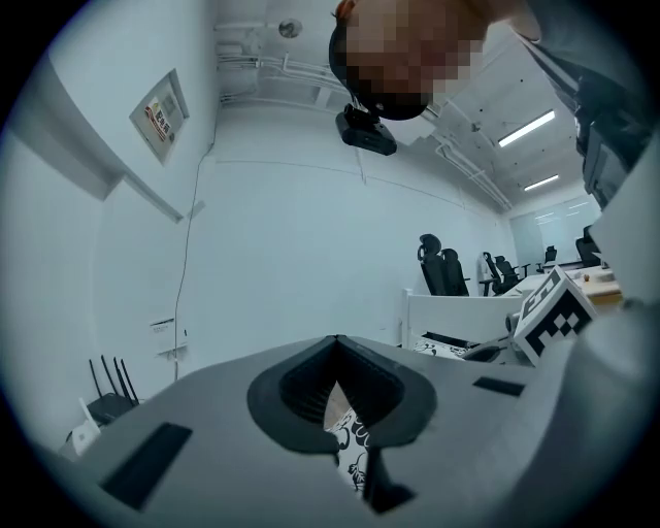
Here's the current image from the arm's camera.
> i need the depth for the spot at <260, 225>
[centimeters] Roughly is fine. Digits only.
125
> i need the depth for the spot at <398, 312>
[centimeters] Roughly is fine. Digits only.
163
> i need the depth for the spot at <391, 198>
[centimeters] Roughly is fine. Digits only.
184
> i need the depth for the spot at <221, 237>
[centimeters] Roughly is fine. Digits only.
112
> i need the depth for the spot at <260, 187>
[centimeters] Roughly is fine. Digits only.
129
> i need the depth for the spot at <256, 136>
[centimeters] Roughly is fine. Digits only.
131
